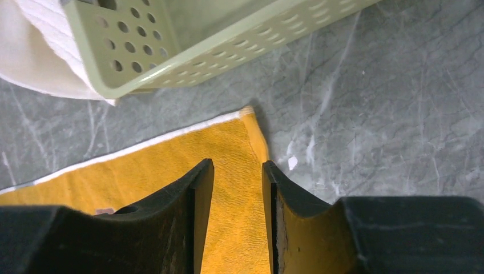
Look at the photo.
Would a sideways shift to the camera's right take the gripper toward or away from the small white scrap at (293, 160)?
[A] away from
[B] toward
B

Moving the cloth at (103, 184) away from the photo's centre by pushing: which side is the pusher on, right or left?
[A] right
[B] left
A

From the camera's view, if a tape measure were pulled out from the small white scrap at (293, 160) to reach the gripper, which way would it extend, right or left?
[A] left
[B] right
A

